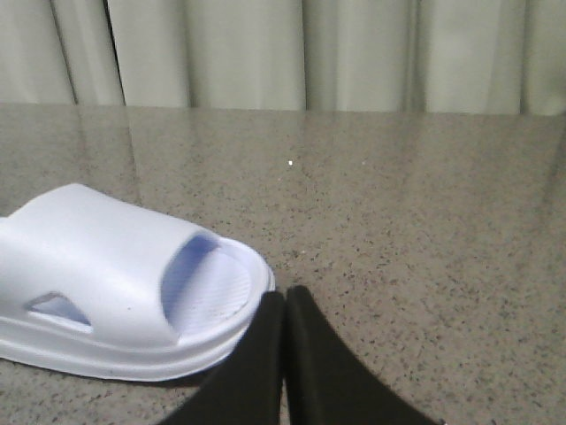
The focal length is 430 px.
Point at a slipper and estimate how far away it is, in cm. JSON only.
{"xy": [118, 289], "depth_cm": 18.6}
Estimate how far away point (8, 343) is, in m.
0.201
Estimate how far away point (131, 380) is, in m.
0.191
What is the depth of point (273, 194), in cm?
36.9
